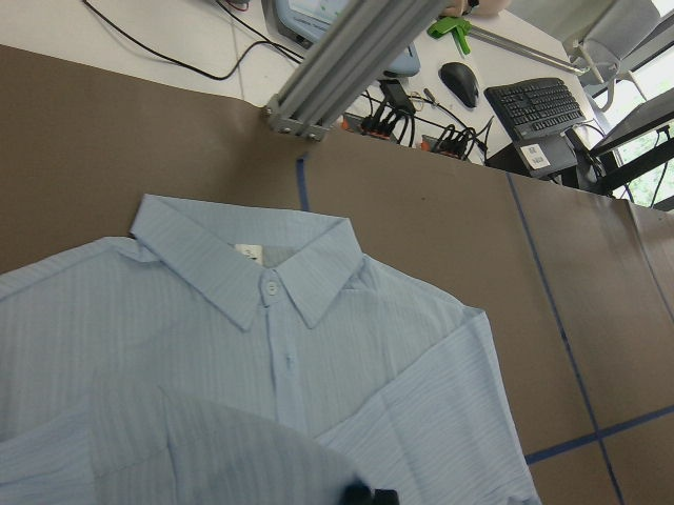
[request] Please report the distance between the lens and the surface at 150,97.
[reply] about 17.5 inches
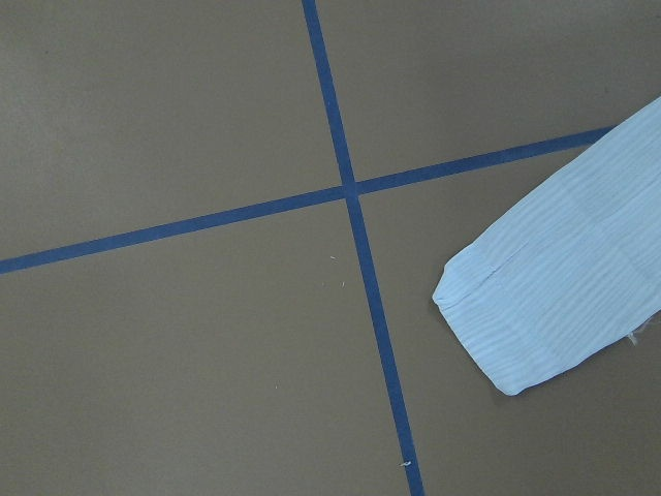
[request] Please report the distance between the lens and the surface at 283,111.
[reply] about 14.5 inches
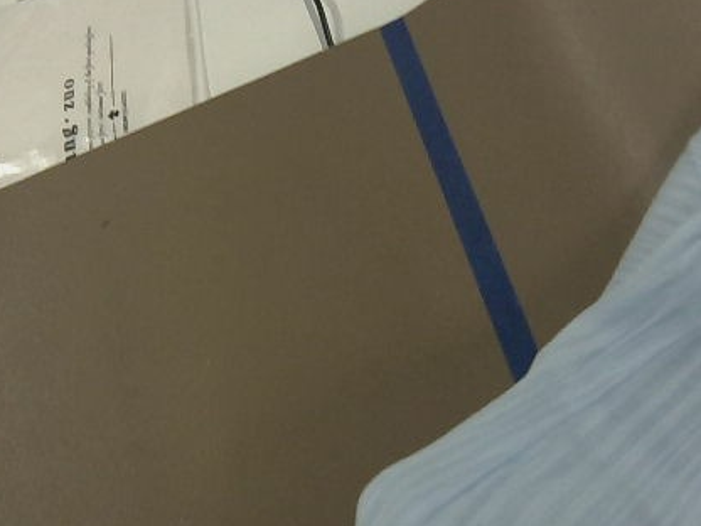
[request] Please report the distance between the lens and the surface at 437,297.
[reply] about 10.2 inches
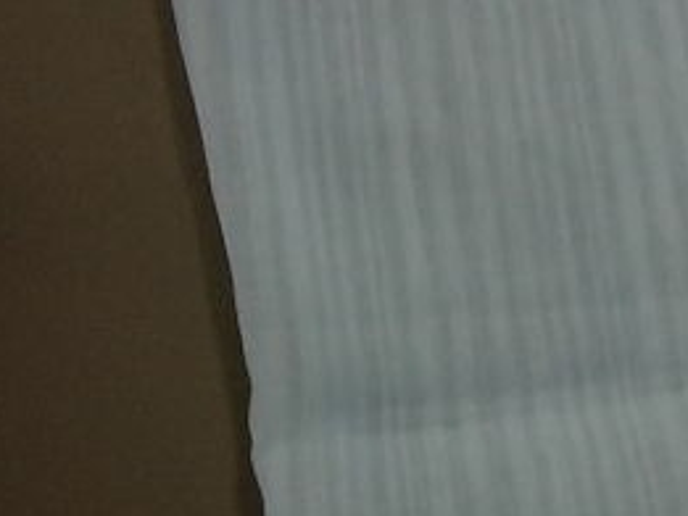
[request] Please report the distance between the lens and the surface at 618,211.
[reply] about 7.2 inches
